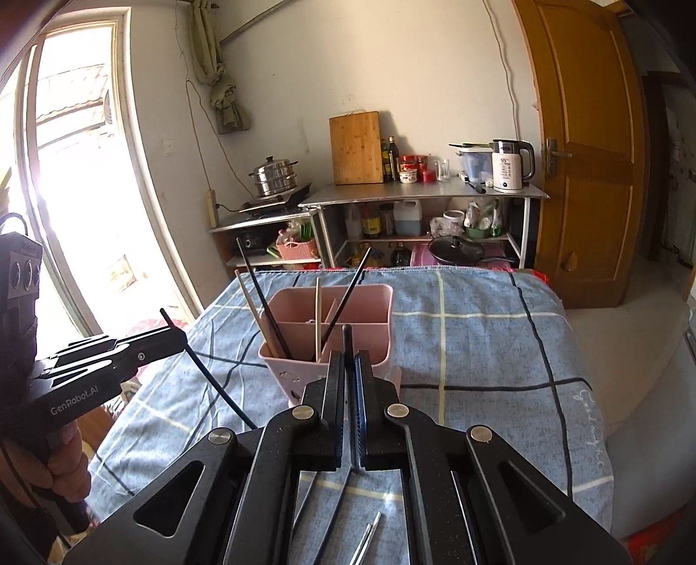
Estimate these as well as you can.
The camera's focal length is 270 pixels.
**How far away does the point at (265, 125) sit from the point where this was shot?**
About 1.49 m.

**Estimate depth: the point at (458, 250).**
About 1.25 m.

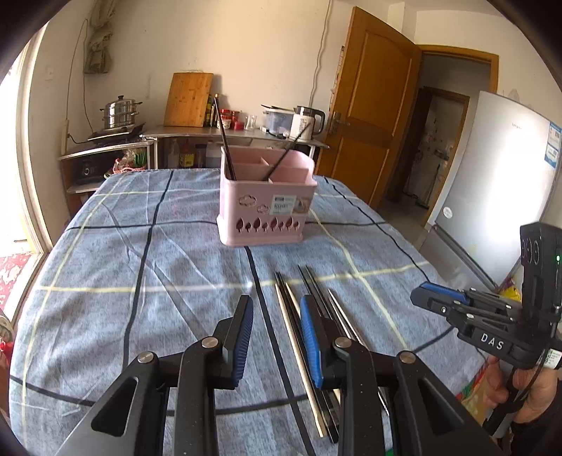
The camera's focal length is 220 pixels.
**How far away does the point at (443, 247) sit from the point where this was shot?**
About 0.82 m.

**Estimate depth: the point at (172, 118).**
About 1.24 m.

